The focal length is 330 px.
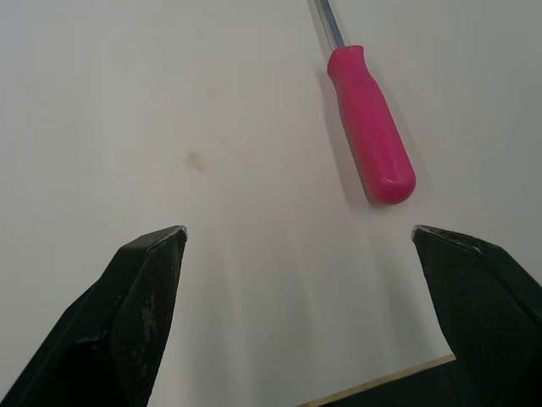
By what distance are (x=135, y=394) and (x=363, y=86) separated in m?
0.165

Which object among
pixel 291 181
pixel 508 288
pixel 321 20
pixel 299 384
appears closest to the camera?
pixel 508 288

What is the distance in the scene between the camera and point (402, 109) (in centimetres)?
18.6

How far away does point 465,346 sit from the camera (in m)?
0.075

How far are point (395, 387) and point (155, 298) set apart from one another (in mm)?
121

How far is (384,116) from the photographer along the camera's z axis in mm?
165

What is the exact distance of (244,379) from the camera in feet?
0.464

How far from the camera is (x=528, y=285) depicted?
63 mm

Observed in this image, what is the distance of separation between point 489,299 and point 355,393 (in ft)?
0.322

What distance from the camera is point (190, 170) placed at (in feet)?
0.558

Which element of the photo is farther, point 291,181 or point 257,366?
point 291,181

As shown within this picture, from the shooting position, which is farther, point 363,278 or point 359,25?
point 359,25

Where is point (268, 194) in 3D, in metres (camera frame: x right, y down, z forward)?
(-0.002, -0.005, 0.167)

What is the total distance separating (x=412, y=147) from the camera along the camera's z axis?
0.178m

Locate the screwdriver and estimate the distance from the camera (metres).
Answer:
(366, 135), 0.164 metres

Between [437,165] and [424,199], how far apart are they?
2.1 cm

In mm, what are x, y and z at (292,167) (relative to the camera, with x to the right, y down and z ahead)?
(10, -19, 172)

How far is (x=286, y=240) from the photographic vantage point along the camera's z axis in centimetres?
16.0
